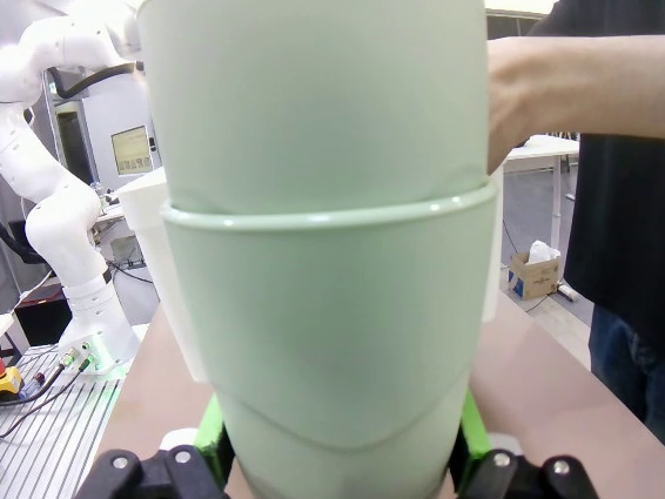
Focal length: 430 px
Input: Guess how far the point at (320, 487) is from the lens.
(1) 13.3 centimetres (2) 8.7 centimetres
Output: (2) 8.7 centimetres
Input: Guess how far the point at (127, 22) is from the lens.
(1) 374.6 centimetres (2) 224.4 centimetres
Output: (1) 374.6 centimetres
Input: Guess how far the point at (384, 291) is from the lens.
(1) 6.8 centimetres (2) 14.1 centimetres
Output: (1) 6.8 centimetres
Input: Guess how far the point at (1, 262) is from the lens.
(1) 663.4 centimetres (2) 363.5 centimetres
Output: (2) 363.5 centimetres
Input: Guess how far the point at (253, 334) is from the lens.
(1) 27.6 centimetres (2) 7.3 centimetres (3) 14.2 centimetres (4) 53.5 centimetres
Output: (2) 7.3 centimetres
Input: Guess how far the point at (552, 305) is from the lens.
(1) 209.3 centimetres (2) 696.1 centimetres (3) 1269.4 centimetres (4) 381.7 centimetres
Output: (1) 209.3 centimetres
